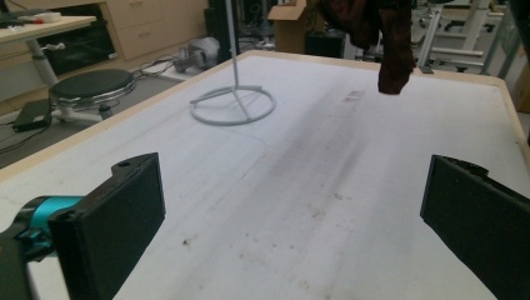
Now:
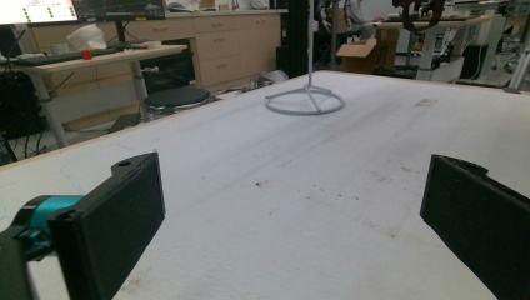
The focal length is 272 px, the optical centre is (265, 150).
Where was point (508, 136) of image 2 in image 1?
[426, 137]
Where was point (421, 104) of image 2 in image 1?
[350, 98]
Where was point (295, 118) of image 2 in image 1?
[224, 130]
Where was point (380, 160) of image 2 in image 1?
[313, 186]
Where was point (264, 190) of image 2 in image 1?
[193, 251]
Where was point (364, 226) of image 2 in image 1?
[299, 289]
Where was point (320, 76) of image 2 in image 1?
[249, 63]
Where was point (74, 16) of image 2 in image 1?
out of view
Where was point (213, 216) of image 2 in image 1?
out of view
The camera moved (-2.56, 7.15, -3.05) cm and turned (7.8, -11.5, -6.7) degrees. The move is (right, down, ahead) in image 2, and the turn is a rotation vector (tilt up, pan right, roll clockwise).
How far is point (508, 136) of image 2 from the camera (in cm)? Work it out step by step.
Same point in image 1: (426, 137)
Lens distortion: small
Without the rotation = (426, 137) rotated by (-7.8, 11.5, 6.7) degrees = (511, 201)
Parallax in y = 201 − 136 = 65 px
Pixels from centre = 201 − 150 = 51 px
Depth = (focal length × move down − pixels from centre × move ahead) / parallax = (272 × 7.15 − 51 × (-3.05)) / 65 = (1944.8 − (-155.55)) / 65 = 2100.35 / 65 = 32.3 cm
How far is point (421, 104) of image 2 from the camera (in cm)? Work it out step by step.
Same point in image 1: (350, 98)
Lens distortion: small
Without the rotation = (350, 98) rotated by (-7.8, 11.5, 6.7) degrees = (417, 147)
Parallax in y = 147 − 104 = 43 px
Pixels from centre = 147 − 150 = -3 px
Depth = (focal length × move down − pixels from centre × move ahead) / parallax = (272 × 7.15 − (-3) × (-3.05)) / 43 = (1944.8 − 9.15) / 43 = 1935.65 / 43 = 45.0 cm
